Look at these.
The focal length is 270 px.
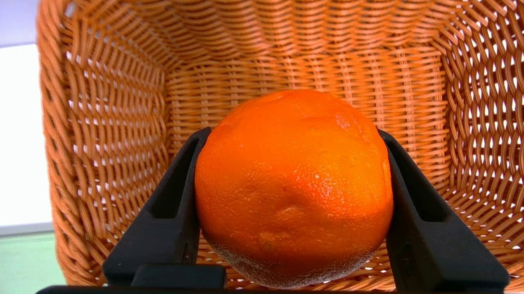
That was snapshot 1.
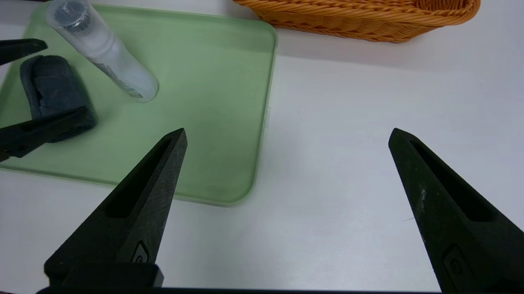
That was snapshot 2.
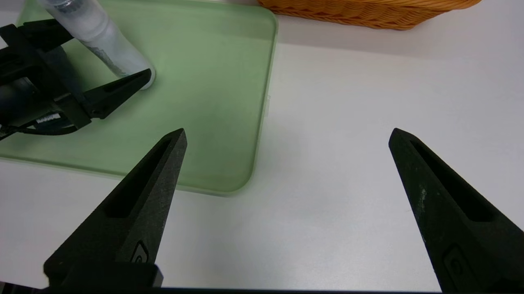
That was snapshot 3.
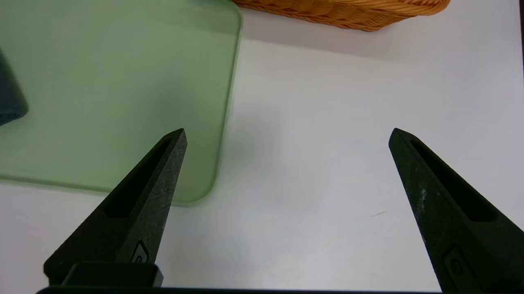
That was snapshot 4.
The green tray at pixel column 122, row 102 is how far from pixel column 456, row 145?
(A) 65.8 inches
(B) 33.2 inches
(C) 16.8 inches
(C) 16.8 inches
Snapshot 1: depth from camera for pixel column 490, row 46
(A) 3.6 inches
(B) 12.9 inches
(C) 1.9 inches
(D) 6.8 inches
(D) 6.8 inches
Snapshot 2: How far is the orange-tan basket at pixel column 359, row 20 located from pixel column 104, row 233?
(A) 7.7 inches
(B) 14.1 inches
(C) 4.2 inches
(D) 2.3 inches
(B) 14.1 inches
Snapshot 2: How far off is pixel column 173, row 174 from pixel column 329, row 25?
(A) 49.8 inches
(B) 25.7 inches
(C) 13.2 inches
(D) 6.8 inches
(C) 13.2 inches
